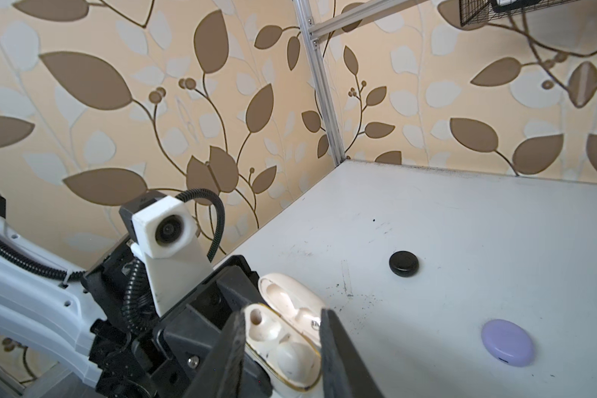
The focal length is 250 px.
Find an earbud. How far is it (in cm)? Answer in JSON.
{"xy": [294, 354], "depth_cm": 13.1}
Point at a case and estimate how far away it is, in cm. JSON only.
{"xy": [281, 327], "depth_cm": 14.2}
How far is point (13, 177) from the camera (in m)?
0.472
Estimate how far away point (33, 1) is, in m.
0.459
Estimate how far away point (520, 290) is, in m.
0.368
